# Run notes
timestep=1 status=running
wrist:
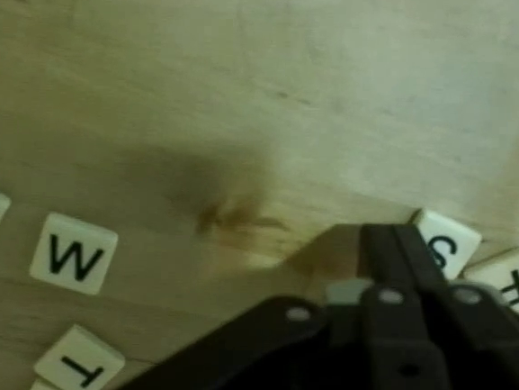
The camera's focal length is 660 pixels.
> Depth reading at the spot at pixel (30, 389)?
around 19.3 cm
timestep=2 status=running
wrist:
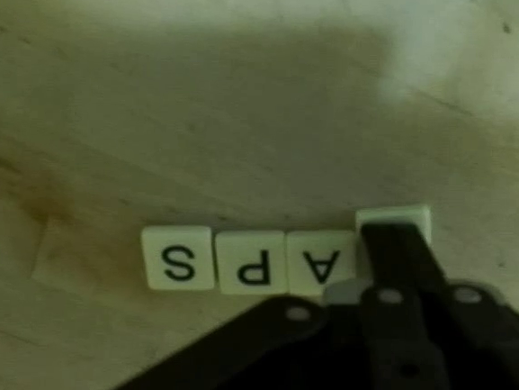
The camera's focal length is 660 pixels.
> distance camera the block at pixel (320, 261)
around 17.6 cm
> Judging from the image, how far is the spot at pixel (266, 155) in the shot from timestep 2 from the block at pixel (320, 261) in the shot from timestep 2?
around 3.3 cm
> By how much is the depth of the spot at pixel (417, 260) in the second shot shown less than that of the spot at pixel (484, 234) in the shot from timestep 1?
3.7 cm
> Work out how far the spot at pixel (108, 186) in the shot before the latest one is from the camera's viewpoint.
around 16.9 cm
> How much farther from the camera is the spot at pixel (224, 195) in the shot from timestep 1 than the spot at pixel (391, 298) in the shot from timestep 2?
4.6 cm
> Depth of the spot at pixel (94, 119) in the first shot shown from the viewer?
around 16.2 cm
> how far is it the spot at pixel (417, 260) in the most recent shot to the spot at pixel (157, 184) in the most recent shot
around 6.9 cm
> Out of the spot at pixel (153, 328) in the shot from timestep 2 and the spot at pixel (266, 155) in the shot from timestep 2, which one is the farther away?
the spot at pixel (153, 328) in the shot from timestep 2
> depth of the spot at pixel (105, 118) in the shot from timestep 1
around 16.2 cm
